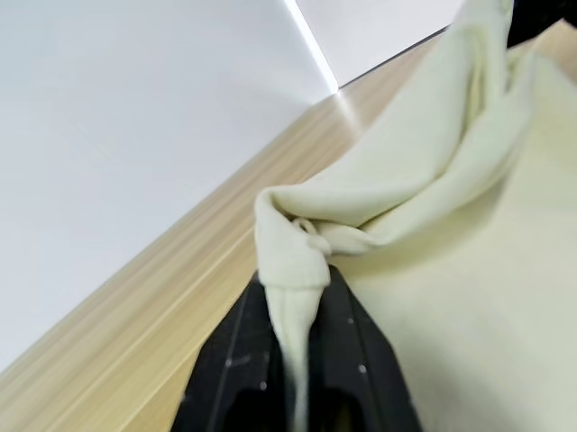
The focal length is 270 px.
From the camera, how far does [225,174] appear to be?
27.02 inches

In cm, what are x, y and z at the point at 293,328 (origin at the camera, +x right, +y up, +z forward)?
(0.0, -2.1, 6.0)

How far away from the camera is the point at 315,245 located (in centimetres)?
7.8

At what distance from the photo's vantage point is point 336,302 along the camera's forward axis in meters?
0.062

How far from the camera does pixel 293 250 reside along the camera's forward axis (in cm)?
7.0

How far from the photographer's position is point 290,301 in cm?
6.3

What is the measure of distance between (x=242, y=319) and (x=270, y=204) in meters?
0.035

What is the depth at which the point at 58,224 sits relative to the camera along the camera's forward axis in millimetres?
508

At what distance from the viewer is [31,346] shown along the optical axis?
0.513 metres

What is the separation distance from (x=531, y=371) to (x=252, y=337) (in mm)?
124

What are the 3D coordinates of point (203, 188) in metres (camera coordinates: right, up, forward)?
(-0.219, 0.108, 0.657)

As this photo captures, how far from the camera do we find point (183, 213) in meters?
0.635

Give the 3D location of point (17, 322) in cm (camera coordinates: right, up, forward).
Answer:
(-50.2, -16.2, 48.8)

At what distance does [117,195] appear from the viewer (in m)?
0.560
